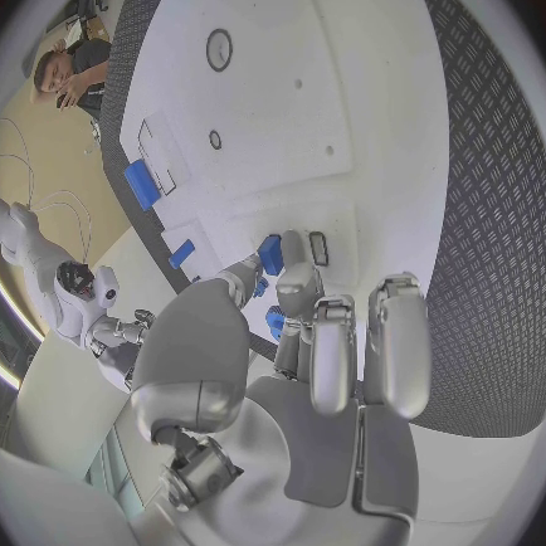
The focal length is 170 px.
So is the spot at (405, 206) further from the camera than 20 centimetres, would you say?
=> no
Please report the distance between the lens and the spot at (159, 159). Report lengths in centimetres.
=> 13.6 centimetres
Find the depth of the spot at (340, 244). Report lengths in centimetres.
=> 10.4 centimetres
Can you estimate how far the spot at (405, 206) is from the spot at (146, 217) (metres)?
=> 0.452 metres
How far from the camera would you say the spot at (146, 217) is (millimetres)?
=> 327 millimetres
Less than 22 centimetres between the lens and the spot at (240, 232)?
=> yes
